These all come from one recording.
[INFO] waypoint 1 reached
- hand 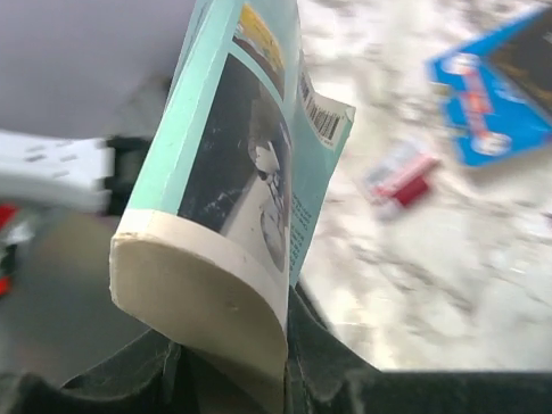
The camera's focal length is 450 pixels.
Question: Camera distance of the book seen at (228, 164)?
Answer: Approx. 10.0cm.

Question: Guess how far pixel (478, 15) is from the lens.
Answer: Approx. 45.5cm.

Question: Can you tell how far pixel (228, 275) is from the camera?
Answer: Approx. 8.6cm.

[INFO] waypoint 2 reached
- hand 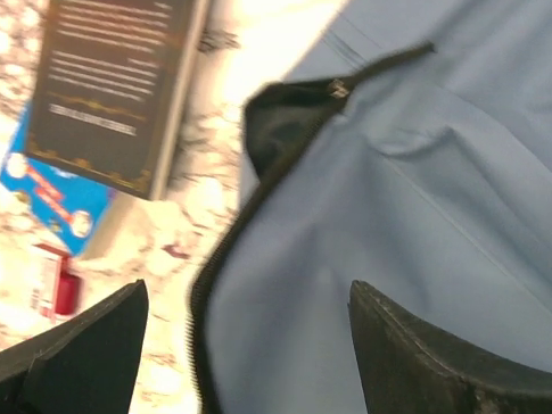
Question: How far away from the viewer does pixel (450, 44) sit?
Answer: Approx. 24.4cm.

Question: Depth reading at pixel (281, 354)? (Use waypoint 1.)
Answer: Approx. 9.8cm.

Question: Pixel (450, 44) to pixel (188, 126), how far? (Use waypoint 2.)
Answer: Approx. 20.2cm.

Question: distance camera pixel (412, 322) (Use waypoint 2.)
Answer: Approx. 10.2cm.

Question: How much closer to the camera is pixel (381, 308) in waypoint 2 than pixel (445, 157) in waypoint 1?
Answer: 31.3cm.

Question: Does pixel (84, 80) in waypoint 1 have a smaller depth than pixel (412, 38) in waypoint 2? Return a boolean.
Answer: False

